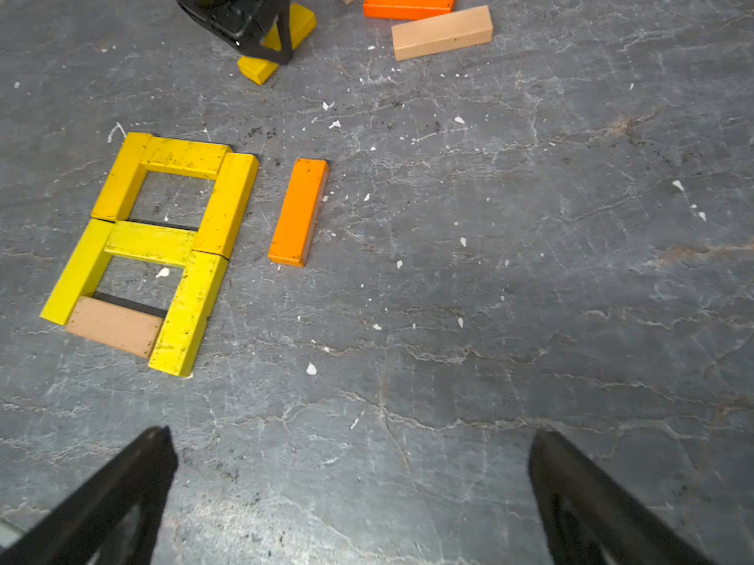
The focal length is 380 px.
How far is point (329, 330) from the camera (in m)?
0.283
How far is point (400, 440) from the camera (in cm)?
24.6
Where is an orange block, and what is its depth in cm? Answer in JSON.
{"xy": [300, 212], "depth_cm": 31.0}
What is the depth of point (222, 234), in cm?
31.8
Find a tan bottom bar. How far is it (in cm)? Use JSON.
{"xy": [115, 325], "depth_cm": 30.7}
